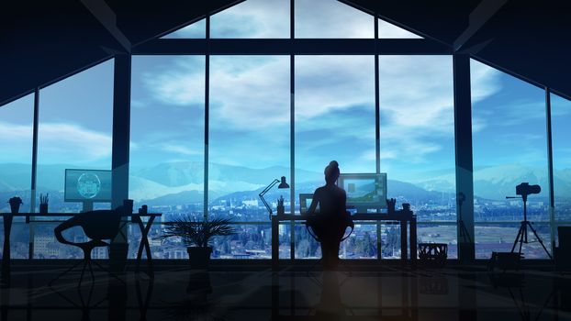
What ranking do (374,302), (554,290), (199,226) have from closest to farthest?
(374,302)
(554,290)
(199,226)

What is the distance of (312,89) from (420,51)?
193cm

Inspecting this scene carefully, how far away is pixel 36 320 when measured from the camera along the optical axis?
143 inches

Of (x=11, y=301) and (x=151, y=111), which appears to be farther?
(x=151, y=111)

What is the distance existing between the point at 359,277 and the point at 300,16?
449cm

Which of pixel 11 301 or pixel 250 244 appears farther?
pixel 250 244

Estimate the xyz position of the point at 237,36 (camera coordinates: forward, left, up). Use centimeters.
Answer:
(877, 80, 207)

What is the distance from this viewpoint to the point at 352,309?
4023 millimetres

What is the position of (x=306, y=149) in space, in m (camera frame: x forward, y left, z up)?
(8.48, -0.33, 0.17)

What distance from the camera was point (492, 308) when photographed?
13.4ft

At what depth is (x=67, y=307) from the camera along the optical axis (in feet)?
13.8

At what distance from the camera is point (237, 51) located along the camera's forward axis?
873 cm

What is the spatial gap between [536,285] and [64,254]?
22.0 feet

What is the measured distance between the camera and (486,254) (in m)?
8.27

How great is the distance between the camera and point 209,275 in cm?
676

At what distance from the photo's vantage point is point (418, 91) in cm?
854

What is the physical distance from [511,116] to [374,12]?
2.83 metres

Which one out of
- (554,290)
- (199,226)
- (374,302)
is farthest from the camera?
(199,226)

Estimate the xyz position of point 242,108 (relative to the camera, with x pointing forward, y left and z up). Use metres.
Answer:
(8.57, 0.70, 0.84)

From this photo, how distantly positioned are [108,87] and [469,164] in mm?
5997

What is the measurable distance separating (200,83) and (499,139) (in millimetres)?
4954

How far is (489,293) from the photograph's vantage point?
5020 mm

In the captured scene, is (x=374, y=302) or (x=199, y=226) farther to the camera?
(x=199, y=226)
